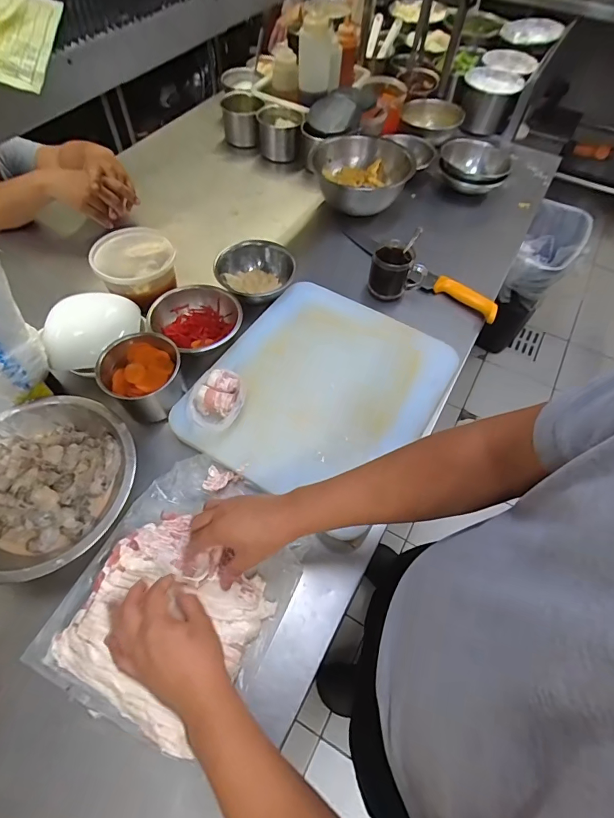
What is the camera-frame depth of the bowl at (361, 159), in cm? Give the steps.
Edge pixels: (313, 169), (416, 169)
Physical size parallel to the image plane: about 24.2 cm
Apparent size = 416 - 313 = 103 px
Focal length: about 420 px
Distance = focal length * physical size / apparent size = 420 * 24.2 / 103 = 98.7 cm
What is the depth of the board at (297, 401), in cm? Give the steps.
Edge pixels: (243, 333), (418, 438)
Physical size parallel to the image plane: about 33.2 cm
Apparent size = sqrt((418 - 243)^2 + (438 - 333)^2) = 204 px
Distance = focal length * physical size / apparent size = 420 * 33.2 / 204 = 68.4 cm
